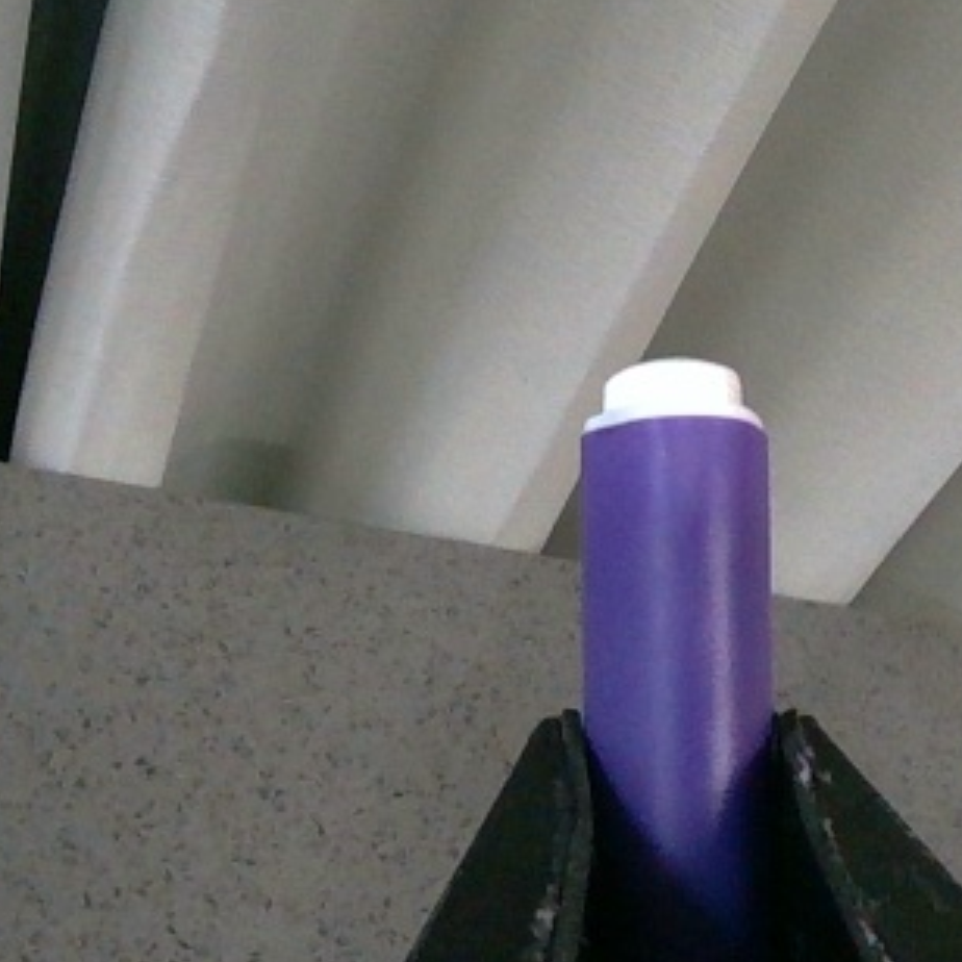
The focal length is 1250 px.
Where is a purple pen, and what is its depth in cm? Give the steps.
Position in the image: (673, 454)
Edges: (598, 798), (766, 798)
Size in pixels = 766 - 598 = 168 px
Real size ~ 1.2 cm
Depth = focal length * real size / size in pixels = 1250 * 1.2 / 168 = 8.9 cm
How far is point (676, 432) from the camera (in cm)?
9.2
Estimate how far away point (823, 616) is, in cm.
48.6
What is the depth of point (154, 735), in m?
0.312
